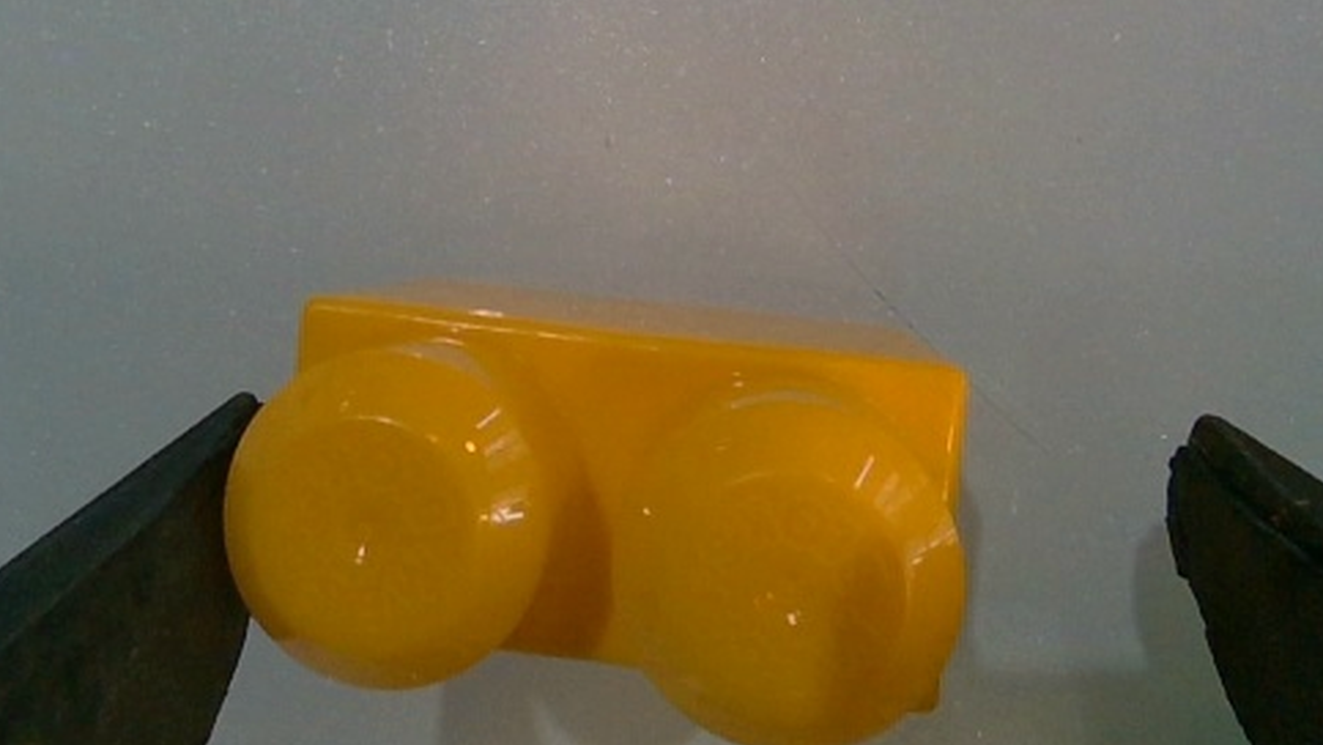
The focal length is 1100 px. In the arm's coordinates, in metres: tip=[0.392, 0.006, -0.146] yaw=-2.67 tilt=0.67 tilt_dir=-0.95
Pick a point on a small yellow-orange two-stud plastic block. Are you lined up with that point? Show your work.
Small yellow-orange two-stud plastic block: pixel (705, 499)
Going straight down, the gripper lands at: (715, 443)
Gap right in the image ≈ 0.000 m
Gap up in the image ≈ -0.003 m
Image right, in the arm's axes = (cos(yaw), sin(yaw)) = (cos(-2.67), sin(-2.67)) = (-0.891, -0.454)
Image up, in the arm's axes = (-sin(yaw), cos(yaw)) = (0.454, -0.891)
Move = gap right × image right + gap up × image up = 0.000 × (-0.891, -0.454) + (-0.003) × (0.454, -0.891) = (-0.001, 0.003) m
Target = tip + move = (0.392, 0.006) + (-0.001, 0.003) = (0.391, 0.009) m
Distance to move = √((-0.001)² + 0.003²) = 0.003 m
Lined up (within 0.02 m)? 0.003 < 0.02, so yes
